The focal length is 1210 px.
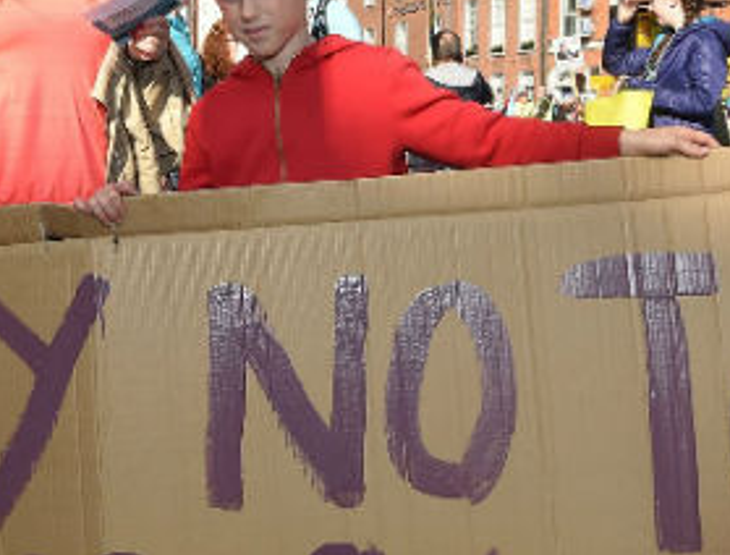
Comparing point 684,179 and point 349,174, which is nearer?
point 684,179

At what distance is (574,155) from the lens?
1.99 m

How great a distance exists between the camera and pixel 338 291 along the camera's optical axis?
1787mm

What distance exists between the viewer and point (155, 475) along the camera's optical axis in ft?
5.84

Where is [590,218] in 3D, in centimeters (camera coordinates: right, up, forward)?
(31, 8, 177)

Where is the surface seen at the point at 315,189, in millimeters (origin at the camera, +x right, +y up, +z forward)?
(-75, 130, 1793)

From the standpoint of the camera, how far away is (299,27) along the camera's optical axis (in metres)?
2.31

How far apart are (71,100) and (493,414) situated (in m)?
1.08

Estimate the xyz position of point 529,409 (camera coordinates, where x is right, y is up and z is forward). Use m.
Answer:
(0.23, -0.18, 1.75)

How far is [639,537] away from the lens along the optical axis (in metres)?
1.73

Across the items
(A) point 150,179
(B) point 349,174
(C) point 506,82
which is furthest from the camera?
(C) point 506,82

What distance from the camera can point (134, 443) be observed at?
1.78 m

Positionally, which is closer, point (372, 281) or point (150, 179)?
point (372, 281)

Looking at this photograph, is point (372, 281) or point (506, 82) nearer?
point (372, 281)

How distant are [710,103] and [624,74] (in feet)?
5.71

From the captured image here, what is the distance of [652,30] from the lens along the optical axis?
805 centimetres

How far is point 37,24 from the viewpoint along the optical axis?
90.3 inches

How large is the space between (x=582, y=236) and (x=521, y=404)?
0.83ft

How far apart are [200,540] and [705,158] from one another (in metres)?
0.89

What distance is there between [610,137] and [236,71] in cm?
78

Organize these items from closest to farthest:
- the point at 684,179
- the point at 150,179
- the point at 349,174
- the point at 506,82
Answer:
the point at 684,179 → the point at 349,174 → the point at 150,179 → the point at 506,82

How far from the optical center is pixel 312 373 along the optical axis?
1783mm

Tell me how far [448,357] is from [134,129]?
82.9 inches
